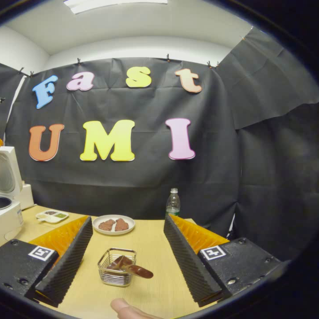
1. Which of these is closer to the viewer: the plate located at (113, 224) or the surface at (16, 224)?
The surface at (16, 224)
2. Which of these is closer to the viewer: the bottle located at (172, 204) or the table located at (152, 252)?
The table
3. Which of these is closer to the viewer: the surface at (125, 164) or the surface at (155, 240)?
The surface at (155, 240)
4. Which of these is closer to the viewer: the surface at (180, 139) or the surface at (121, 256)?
The surface at (121, 256)
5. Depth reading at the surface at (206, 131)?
36.3 inches
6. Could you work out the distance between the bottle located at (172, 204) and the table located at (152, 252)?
10.0 inches
